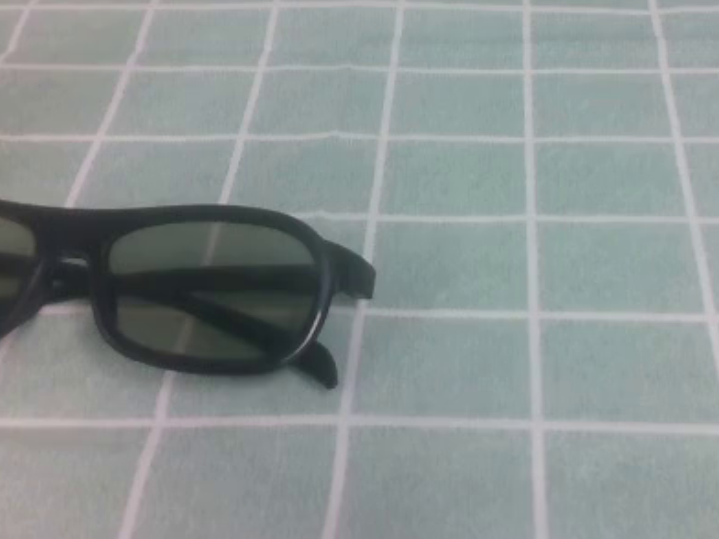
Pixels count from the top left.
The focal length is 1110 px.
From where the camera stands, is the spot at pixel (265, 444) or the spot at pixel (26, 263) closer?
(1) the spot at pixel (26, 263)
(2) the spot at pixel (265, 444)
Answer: (2)
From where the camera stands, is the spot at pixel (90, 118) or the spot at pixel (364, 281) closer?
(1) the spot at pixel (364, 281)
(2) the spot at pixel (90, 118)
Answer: (1)
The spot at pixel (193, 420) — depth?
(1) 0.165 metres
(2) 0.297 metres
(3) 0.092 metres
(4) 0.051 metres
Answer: (2)
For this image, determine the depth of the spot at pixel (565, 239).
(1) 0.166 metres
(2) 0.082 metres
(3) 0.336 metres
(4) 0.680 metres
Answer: (3)
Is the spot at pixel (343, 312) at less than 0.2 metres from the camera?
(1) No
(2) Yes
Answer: (1)
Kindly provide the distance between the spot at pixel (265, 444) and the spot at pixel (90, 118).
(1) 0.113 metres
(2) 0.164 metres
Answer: (2)
